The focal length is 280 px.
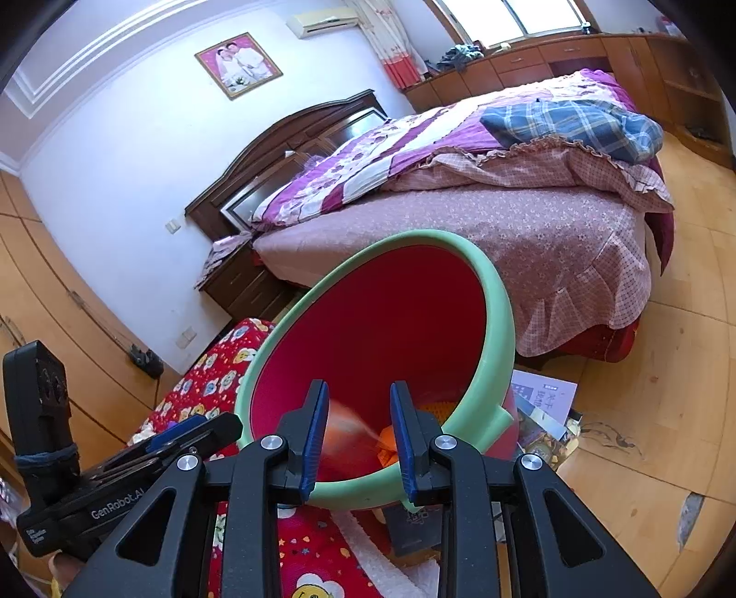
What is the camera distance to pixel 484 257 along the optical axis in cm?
18.0

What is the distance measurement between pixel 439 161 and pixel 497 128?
0.177 metres

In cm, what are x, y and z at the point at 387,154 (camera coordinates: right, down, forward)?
(12.4, -78.2, 122.7)

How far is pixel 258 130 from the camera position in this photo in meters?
1.821

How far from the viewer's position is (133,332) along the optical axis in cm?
157.7

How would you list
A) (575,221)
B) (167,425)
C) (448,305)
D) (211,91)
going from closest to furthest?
1. (448,305)
2. (575,221)
3. (167,425)
4. (211,91)

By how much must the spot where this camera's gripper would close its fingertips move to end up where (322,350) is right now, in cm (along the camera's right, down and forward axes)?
(-4.7, 0.5, 19.9)

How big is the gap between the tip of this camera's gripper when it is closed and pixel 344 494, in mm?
62

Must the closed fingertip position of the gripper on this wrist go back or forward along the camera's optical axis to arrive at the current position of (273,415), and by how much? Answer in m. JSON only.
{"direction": "forward", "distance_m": 0.123}

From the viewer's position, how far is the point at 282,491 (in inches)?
2.56

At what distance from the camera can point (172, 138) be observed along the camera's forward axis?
1.458 metres

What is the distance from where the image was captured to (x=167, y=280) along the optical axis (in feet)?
5.547

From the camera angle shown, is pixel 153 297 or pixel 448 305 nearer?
pixel 448 305

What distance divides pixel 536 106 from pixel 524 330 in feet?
1.533

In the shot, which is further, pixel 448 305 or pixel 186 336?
pixel 186 336

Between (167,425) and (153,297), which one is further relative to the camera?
(153,297)

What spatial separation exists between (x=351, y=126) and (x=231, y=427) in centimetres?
270.6

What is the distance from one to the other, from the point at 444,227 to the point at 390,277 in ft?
1.002

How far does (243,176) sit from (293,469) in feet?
7.317

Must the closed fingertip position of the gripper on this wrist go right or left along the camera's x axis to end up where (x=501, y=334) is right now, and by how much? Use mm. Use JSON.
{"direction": "right", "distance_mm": 76}

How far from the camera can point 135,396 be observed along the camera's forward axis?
41.05 inches

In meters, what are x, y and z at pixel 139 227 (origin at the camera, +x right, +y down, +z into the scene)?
(-1.575, -0.615, 1.485)

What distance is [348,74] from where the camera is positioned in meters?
2.094

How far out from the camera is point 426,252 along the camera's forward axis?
24.6 cm

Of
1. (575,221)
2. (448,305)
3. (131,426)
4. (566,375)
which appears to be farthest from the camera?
(131,426)

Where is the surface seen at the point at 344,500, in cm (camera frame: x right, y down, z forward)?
(-0.9, 10.3, 13.3)

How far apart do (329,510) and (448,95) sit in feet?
10.701
